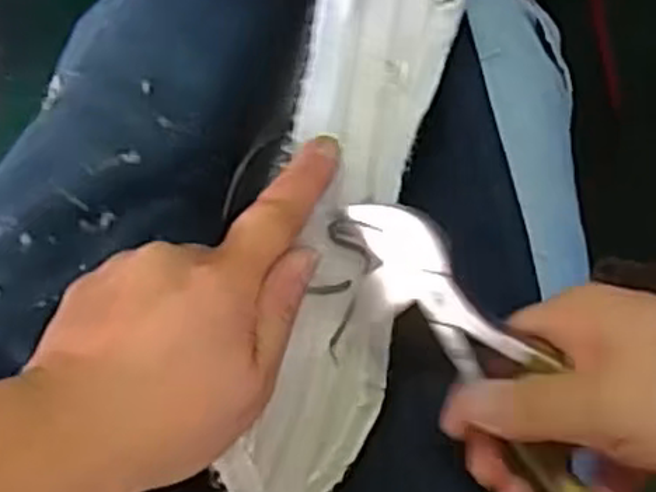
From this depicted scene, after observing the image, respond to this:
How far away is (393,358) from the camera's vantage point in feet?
1.321

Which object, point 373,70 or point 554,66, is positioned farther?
point 554,66

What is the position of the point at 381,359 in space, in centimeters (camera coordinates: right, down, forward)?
(2.4, 5.0, 39.9)

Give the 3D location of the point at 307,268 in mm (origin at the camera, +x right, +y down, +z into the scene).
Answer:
(-8, 9, 360)

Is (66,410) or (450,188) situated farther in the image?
(450,188)

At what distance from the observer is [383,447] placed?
402 millimetres

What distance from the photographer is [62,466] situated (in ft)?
1.002

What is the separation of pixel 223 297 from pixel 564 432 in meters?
0.133

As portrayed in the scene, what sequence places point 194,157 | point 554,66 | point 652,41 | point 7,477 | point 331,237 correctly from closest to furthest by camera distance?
point 7,477, point 331,237, point 194,157, point 554,66, point 652,41

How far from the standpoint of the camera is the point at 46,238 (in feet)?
1.277

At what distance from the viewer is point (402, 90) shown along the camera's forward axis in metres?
0.405

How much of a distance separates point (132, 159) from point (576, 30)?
2.251 feet

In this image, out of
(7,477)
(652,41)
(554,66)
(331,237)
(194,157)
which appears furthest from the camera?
(652,41)

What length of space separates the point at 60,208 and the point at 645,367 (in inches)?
9.71

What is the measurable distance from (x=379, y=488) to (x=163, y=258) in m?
0.143

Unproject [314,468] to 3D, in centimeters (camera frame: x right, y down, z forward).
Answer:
(-0.6, 9.7, 39.7)

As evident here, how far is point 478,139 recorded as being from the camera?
422 millimetres

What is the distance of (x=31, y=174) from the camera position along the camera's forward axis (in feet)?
1.337

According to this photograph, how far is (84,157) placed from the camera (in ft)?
1.336

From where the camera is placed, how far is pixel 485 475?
14.33 inches

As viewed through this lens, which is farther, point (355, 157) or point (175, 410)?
point (355, 157)

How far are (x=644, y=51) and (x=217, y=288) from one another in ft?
2.613

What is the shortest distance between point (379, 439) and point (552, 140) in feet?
0.571
